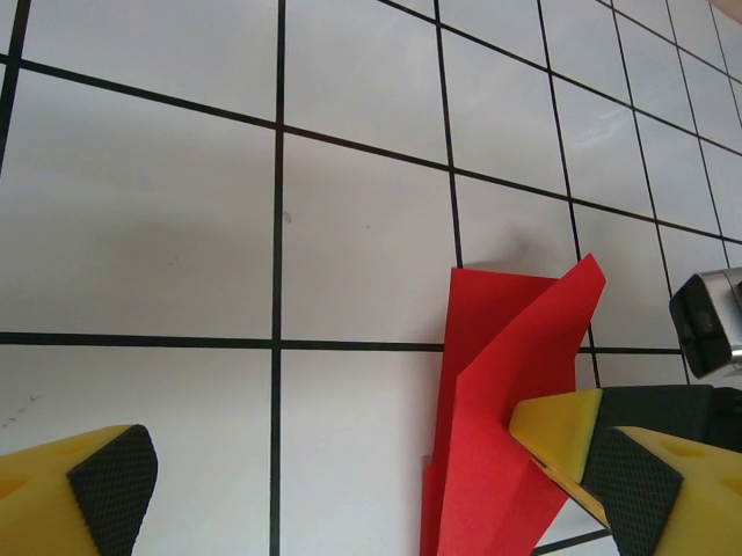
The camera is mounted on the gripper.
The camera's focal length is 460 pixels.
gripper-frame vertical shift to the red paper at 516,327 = 0.04 meters down
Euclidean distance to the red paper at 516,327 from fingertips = 0.14 meters
